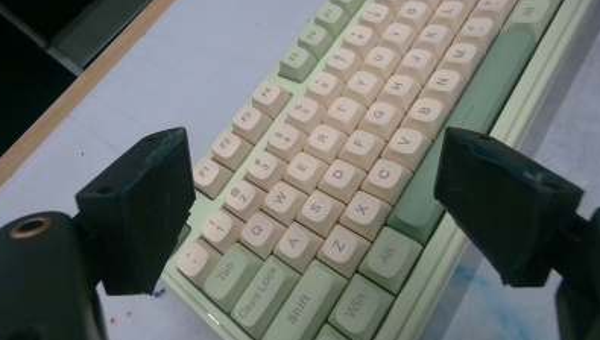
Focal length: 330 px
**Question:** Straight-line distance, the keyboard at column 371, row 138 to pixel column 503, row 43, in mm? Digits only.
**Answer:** 80

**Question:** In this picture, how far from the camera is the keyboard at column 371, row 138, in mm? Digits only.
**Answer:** 159

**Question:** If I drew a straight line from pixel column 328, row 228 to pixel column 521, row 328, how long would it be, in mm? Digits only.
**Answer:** 84

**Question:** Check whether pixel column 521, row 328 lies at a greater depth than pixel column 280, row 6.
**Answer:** no

